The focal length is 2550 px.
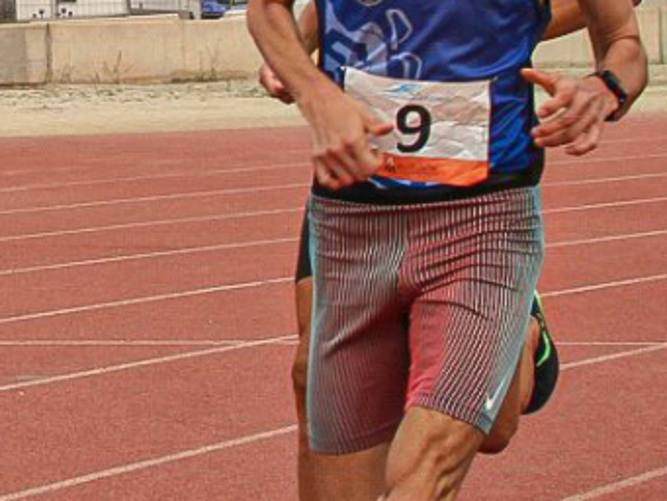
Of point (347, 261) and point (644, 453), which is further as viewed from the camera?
point (644, 453)

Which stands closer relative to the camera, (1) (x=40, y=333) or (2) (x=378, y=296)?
(2) (x=378, y=296)

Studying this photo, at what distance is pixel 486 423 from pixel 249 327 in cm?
625

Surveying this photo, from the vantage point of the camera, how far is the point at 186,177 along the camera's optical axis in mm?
17652

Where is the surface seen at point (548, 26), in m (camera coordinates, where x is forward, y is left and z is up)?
(4.84, -0.41, 0.43)

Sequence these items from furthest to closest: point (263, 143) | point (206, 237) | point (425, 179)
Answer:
point (263, 143) → point (206, 237) → point (425, 179)

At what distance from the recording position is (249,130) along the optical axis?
21514 mm

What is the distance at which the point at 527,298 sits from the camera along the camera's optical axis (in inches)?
181

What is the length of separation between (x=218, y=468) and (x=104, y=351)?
258cm

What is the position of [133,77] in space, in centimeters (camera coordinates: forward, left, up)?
(2628, 203, 177)

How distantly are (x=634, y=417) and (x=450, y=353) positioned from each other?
152 inches

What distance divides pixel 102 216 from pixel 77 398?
6416 millimetres

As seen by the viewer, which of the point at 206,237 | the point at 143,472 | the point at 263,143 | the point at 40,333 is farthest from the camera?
the point at 263,143

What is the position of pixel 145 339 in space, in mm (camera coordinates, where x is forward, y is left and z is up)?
(10419, 755, -358)

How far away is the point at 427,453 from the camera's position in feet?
14.4

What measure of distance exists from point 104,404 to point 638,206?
22.0 ft

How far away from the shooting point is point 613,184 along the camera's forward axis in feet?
53.6

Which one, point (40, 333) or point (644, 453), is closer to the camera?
point (644, 453)

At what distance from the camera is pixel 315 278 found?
465 centimetres

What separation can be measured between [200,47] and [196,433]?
18.4m

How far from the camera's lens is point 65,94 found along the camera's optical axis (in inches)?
995

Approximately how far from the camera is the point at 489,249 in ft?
14.8

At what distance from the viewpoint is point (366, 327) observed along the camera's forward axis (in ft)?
15.1
